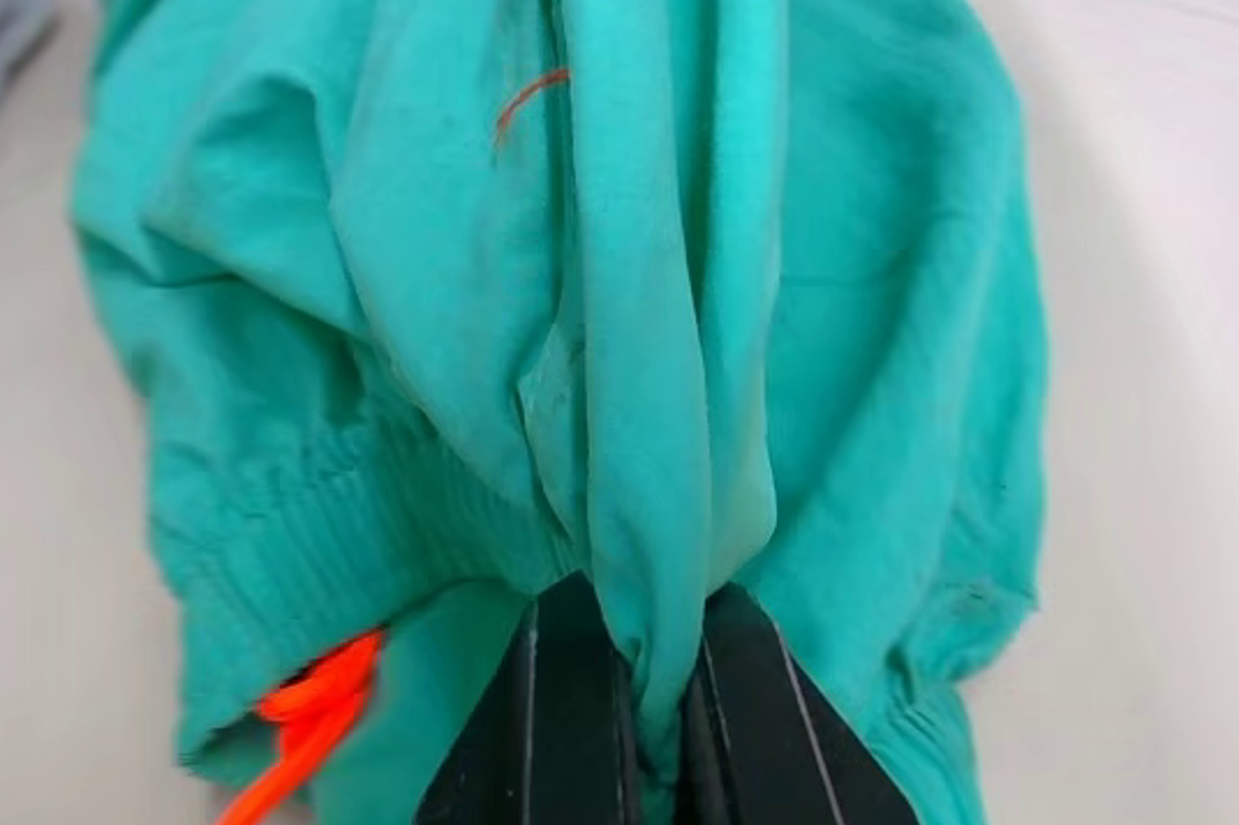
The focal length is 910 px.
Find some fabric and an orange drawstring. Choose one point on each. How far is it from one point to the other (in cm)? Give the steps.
Fabric: pixel (696, 333), depth: about 7.7 cm
Orange drawstring: pixel (315, 705), depth: about 13.3 cm
Gap across the image: about 6.5 cm
Depth gap = 13.3 - 7.7 = 5.6 cm
Straight-line distance = sqrt(gap across the image^2 + depth gap^2) = sqrt(6.5^2 + 5.6^2) = 8.6 cm
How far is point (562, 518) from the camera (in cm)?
8.4
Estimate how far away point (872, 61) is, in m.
0.15
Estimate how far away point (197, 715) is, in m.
0.14
